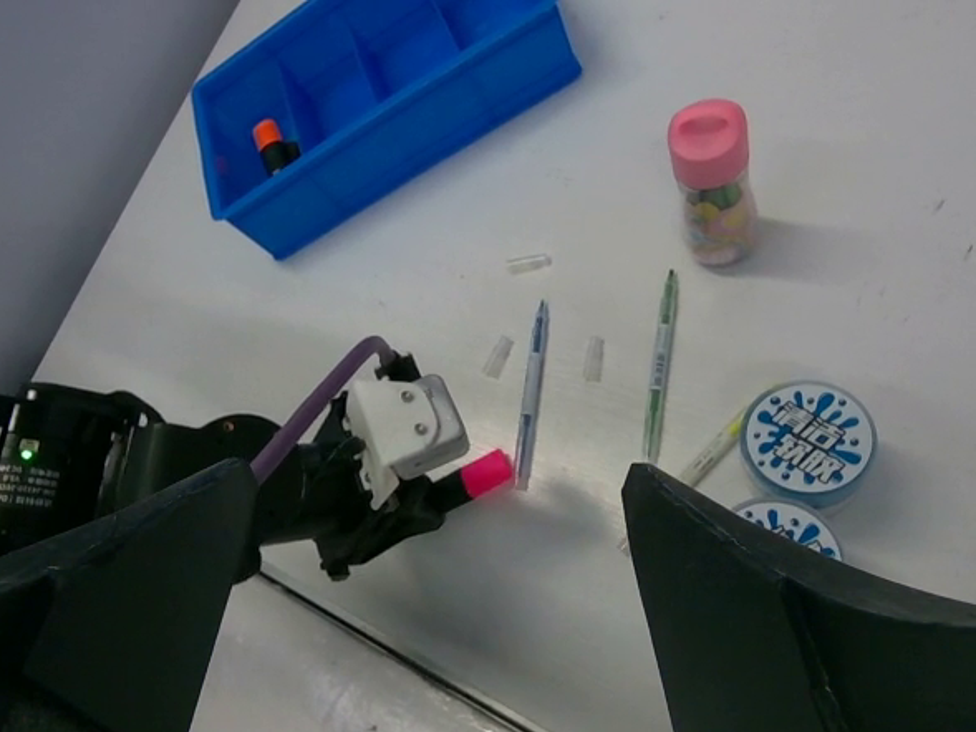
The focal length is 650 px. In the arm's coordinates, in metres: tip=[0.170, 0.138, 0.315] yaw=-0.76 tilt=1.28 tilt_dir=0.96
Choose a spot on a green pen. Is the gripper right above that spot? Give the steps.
Green pen: at (668, 307)
Where the gripper would land: (660, 586)
Gap right in the image ≈ 0.025 m
Gap up in the image ≈ 0.187 m
Image right, in the arm's axes = (cos(yaw), sin(yaw)) = (cos(-0.76), sin(-0.76)) = (0.725, -0.689)
Image up, in the arm's axes = (-sin(yaw), cos(yaw)) = (0.689, 0.725)
Move = gap right * image right + gap up * image up = 0.025 * (0.725, -0.689) + 0.187 * (0.689, 0.725) = (0.147, 0.118) m
Goal = tip + move = (0.170, 0.138) + (0.147, 0.118) = (0.317, 0.256) m
Length of the move = sqrt(0.147^2 + 0.118^2) = 0.189 m
Lined up (within 0.02 m)? 0.189 >= 0.02, so no
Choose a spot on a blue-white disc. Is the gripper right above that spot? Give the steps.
Blue-white disc: at (789, 520)
Where the gripper would land: (660, 586)
Gap right in the image ≈ 0.077 m
Gap up in the image ≈ 0.024 m
Image right, in the arm's axes = (cos(yaw), sin(yaw)) = (cos(-0.76), sin(-0.76)) = (0.725, -0.689)
Image up, in the arm's axes = (-sin(yaw), cos(yaw)) = (0.689, 0.725)
Move = gap right * image right + gap up * image up = 0.077 * (0.725, -0.689) + 0.024 * (0.689, 0.725) = (0.072, -0.036) m
Goal = tip + move = (0.170, 0.138) + (0.072, -0.036) = (0.242, 0.102) m
Length of the move = sqrt(0.072^2 + (-0.036)^2) = 0.080 m
Lined up (within 0.02 m)? 0.080 >= 0.02, so no
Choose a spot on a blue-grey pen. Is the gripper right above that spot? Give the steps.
Blue-grey pen: at (539, 338)
Where the gripper would land: (660, 586)
Gap right in the image ≈ -0.070 m
Gap up in the image ≈ 0.182 m
Image right, in the arm's axes = (cos(yaw), sin(yaw)) = (cos(-0.76), sin(-0.76)) = (0.725, -0.689)
Image up, in the arm's axes = (-sin(yaw), cos(yaw)) = (0.689, 0.725)
Move = gap right * image right + gap up * image up = -0.070 * (0.725, -0.689) + 0.182 * (0.689, 0.725) = (0.075, 0.180) m
Goal = tip + move = (0.170, 0.138) + (0.075, 0.180) = (0.245, 0.318) m
Length of the move = sqrt(0.075^2 + 0.180^2) = 0.195 m
Lined up (within 0.02 m)? 0.195 >= 0.02, so no
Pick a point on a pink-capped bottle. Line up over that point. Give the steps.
Pink-capped bottle: at (708, 131)
Where the gripper would land: (660, 586)
Gap right in the image ≈ 0.070 m
Gap up in the image ≈ 0.224 m
Image right, in the arm's axes = (cos(yaw), sin(yaw)) = (cos(-0.76), sin(-0.76)) = (0.725, -0.689)
Image up, in the arm's axes = (-sin(yaw), cos(yaw)) = (0.689, 0.725)
Move = gap right * image right + gap up * image up = 0.070 * (0.725, -0.689) + 0.224 * (0.689, 0.725) = (0.205, 0.114) m
Goal = tip + move = (0.170, 0.138) + (0.205, 0.114) = (0.375, 0.252) m
Length of the move = sqrt(0.205^2 + 0.114^2) = 0.235 m
Lined up to begin with (within 0.02 m)? 0.235 >= 0.02, so no
